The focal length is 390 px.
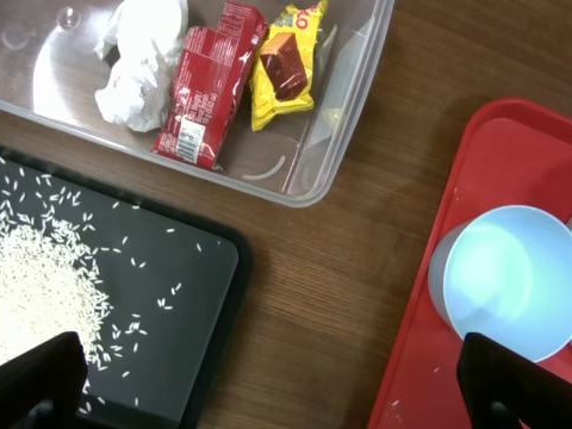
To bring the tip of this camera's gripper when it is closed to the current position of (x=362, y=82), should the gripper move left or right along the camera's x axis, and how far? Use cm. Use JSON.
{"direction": "right", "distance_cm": 4.8}

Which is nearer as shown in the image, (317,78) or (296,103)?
(296,103)

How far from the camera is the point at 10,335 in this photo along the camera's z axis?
0.910ft

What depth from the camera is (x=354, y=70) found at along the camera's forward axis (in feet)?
0.80

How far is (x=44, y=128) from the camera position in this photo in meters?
0.29

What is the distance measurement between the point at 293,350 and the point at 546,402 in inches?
10.27

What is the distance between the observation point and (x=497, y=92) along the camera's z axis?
34.8 centimetres

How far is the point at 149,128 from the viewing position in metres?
0.28

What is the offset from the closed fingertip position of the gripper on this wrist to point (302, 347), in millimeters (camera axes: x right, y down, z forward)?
(16, 74, 219)

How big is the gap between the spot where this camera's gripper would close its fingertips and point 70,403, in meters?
0.05

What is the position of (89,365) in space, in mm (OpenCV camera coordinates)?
(-148, 114, 285)

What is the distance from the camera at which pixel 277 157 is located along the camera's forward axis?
1.029ft

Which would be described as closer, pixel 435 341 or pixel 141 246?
pixel 141 246

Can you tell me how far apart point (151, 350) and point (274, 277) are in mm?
110

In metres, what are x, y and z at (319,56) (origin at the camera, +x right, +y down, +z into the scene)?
(0.028, -0.130, 0.320)

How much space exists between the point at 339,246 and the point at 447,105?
156 mm

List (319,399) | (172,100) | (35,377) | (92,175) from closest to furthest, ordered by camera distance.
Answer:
(35,377) → (172,100) → (92,175) → (319,399)

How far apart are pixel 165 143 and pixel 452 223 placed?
24.4cm

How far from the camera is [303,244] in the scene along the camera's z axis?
0.32m

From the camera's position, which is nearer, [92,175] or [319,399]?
[92,175]

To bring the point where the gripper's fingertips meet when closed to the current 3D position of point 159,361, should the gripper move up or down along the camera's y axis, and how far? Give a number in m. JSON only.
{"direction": "down", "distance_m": 0.079}

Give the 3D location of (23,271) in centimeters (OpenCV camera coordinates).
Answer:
(-19.6, 4.2, 28.0)

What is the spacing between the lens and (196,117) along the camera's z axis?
27.1cm

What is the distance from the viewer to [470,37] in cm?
34.6

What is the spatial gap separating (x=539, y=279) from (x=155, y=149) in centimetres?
33.1

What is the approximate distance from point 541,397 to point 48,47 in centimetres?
35.9

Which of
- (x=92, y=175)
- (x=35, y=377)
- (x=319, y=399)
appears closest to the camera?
(x=35, y=377)
